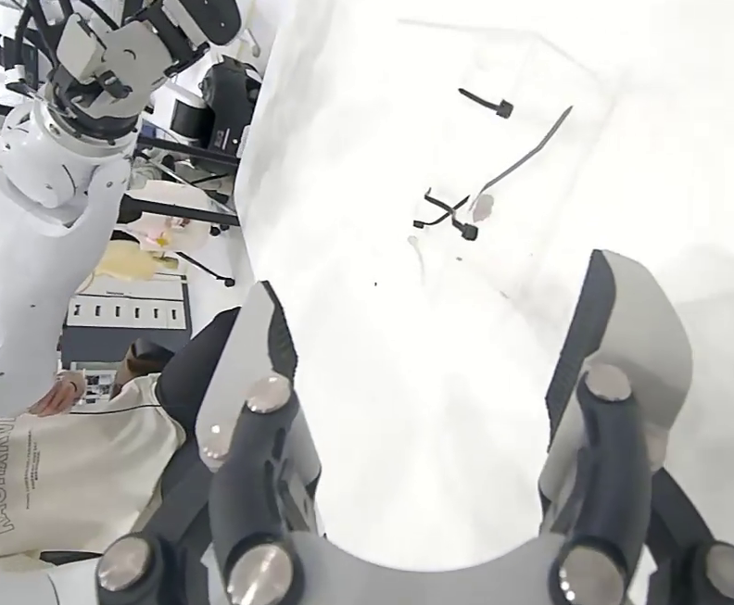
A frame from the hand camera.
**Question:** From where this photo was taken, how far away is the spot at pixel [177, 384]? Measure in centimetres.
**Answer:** Close to 105.8 centimetres.

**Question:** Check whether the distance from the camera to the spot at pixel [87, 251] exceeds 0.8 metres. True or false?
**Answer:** false

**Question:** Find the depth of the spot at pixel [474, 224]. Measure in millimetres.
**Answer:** It's 199 millimetres away.

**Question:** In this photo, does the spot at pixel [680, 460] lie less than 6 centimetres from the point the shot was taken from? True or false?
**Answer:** false

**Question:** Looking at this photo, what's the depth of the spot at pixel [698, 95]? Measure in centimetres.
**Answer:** 11.2 centimetres from the camera.

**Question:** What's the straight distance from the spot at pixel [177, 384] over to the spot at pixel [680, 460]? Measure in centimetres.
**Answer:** Close to 107.0 centimetres.

